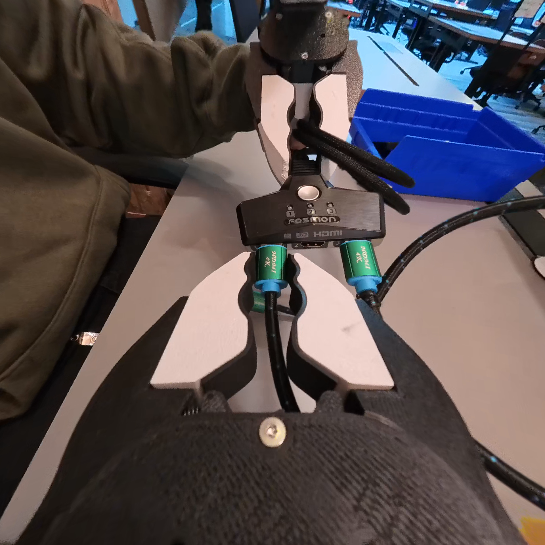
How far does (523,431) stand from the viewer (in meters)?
0.219

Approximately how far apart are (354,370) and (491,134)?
68.3 cm

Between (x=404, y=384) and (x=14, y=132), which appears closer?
(x=404, y=384)

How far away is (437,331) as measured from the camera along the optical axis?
27.1 centimetres

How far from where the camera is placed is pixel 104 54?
0.258 meters

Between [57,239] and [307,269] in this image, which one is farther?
[57,239]

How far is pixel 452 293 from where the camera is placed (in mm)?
308

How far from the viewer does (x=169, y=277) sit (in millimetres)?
266

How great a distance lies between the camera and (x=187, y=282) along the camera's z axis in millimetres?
264

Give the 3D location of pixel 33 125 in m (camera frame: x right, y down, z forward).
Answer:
(-0.243, -0.149, 0.233)

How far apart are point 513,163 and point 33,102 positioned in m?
0.661

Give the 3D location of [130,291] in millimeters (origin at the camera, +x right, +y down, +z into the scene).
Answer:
(-154, 21, 249)

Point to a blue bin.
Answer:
[442, 141]

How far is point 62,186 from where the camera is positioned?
0.233m

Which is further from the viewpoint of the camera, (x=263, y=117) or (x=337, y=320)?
(x=263, y=117)

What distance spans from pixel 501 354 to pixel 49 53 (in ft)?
1.962

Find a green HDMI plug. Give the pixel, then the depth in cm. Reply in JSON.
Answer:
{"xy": [270, 265], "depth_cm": 12.9}

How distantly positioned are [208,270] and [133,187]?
782 mm

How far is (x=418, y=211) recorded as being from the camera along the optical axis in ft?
1.352
